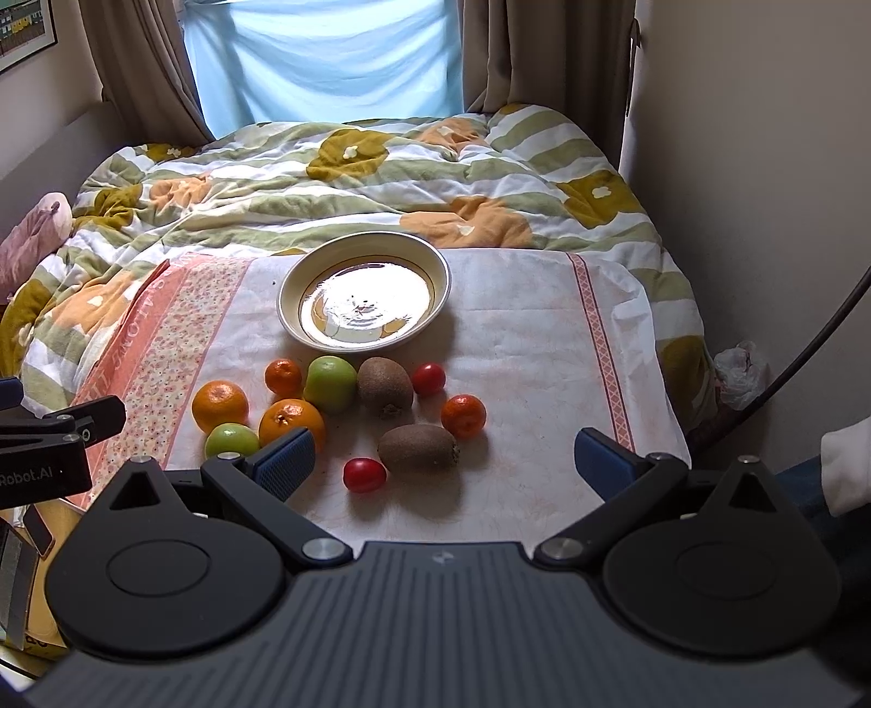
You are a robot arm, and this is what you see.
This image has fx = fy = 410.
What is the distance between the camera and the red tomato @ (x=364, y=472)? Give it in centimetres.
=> 31.8 cm.
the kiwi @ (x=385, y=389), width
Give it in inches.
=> 1.9 in.
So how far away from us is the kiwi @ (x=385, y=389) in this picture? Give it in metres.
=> 0.351 m.
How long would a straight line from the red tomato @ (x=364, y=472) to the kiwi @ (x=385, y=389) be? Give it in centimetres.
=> 7.5 cm.
